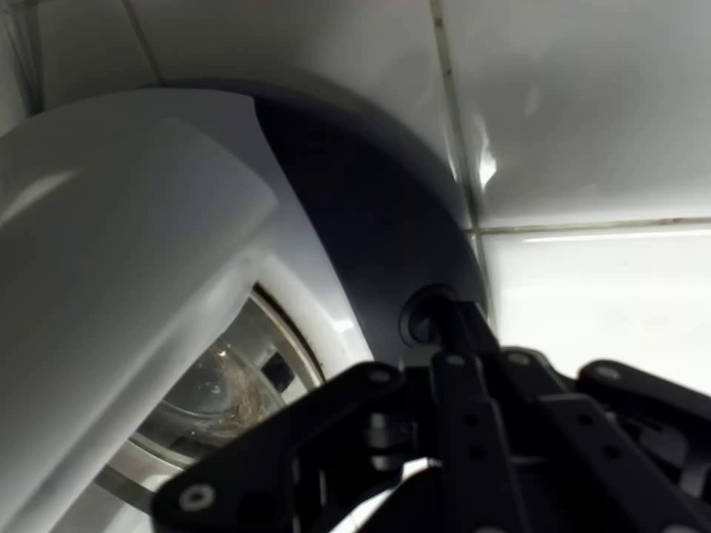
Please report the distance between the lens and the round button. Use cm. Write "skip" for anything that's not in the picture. The z-distance from the camera to the round button is 18.2 centimetres.
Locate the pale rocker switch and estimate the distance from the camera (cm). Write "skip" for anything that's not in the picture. skip
